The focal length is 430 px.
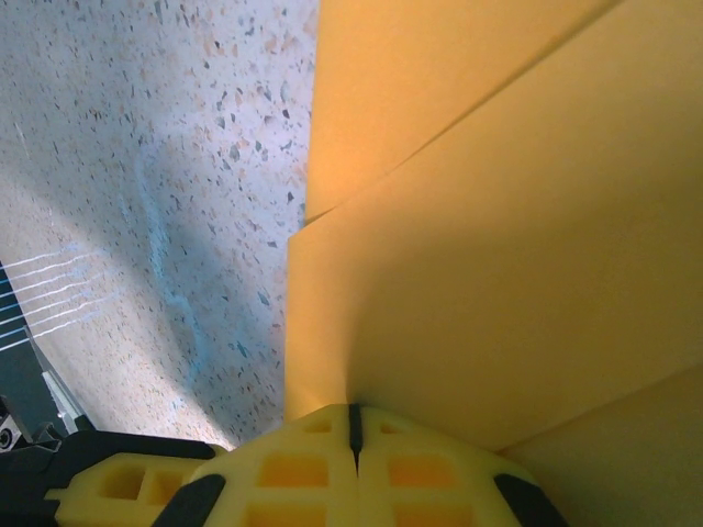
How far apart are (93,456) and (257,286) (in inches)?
2.58

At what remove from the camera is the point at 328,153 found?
72 mm

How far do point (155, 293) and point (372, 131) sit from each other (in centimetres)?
12.6

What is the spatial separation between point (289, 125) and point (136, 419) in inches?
10.33

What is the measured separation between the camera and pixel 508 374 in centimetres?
6.3

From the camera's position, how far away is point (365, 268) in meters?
0.076

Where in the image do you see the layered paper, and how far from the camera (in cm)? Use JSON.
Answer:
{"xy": [494, 220], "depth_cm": 5.6}

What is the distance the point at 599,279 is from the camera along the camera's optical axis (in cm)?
5.0

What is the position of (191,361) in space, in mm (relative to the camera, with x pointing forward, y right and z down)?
(159, -60, 35)

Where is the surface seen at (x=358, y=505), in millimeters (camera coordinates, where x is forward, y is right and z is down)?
(56, 1, 31)

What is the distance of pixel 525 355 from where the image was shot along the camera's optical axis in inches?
2.38

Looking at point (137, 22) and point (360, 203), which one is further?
point (137, 22)

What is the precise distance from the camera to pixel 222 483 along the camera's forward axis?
0.061 metres

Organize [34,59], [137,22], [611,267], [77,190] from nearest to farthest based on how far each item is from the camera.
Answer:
[611,267] < [137,22] < [34,59] < [77,190]

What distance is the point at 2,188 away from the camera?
31.8 centimetres

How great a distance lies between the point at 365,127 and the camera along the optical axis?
6.5 cm

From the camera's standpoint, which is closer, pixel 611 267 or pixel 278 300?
pixel 611 267
